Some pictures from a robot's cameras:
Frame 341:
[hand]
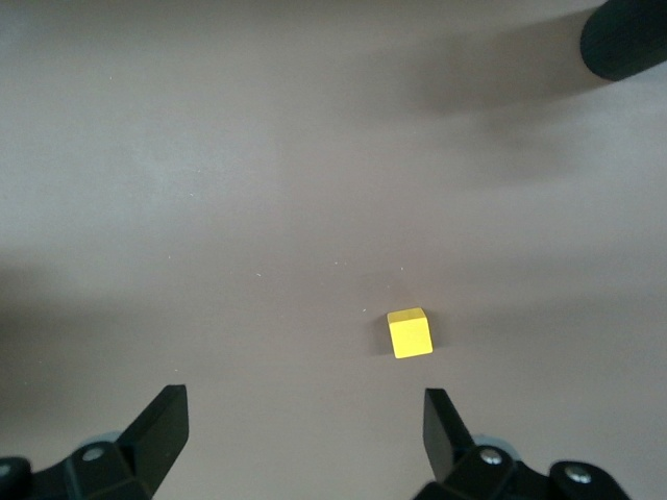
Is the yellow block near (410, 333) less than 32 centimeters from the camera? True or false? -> False.
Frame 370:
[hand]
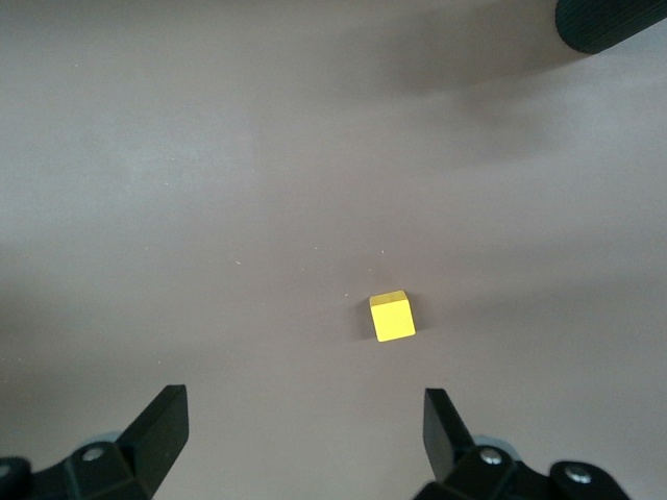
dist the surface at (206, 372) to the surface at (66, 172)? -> Approx. 34 centimeters.
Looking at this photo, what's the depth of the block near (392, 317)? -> Approx. 52 centimeters.
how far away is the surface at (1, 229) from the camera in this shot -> Approx. 57 centimeters.
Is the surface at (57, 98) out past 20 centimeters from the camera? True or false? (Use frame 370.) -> True.
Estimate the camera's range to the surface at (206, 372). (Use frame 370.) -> Approx. 59 centimeters.
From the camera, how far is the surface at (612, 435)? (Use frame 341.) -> Approx. 58 centimeters.
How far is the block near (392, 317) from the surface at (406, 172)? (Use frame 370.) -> Approx. 19 centimeters.
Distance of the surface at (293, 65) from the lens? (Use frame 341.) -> Approx. 53 centimeters.
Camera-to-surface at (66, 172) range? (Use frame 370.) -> Approx. 55 centimeters.
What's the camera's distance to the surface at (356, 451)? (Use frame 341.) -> Approx. 60 centimeters.
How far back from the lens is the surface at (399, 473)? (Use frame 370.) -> Approx. 61 centimeters.
